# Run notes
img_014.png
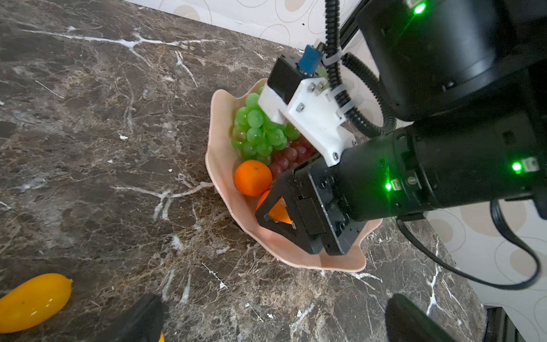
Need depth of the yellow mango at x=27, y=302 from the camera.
Approximately 14.1 cm.
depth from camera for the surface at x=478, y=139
Approximately 11.9 cm.
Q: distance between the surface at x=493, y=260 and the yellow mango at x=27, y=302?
Approximately 74.6 cm.
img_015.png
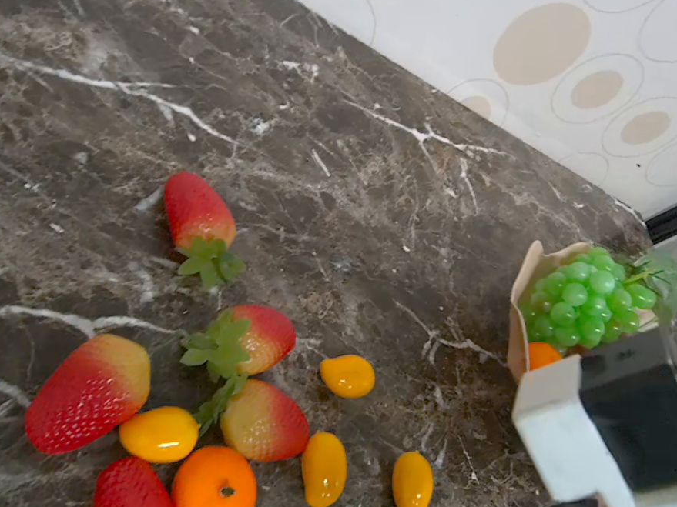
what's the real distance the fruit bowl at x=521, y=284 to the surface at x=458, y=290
Approximately 5.6 cm.
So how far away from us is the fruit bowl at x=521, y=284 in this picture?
Approximately 46.0 cm.
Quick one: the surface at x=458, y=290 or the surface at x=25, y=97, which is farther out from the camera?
The surface at x=458, y=290.
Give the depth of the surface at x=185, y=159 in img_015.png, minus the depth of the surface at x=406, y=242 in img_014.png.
-7.4 cm.
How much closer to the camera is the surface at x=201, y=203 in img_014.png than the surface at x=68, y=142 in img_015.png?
5.0 cm.
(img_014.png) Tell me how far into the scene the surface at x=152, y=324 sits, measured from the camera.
Approximately 8.6 cm.
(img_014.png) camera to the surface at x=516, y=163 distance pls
Approximately 11.0 cm.
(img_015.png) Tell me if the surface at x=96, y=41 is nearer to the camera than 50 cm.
Yes.
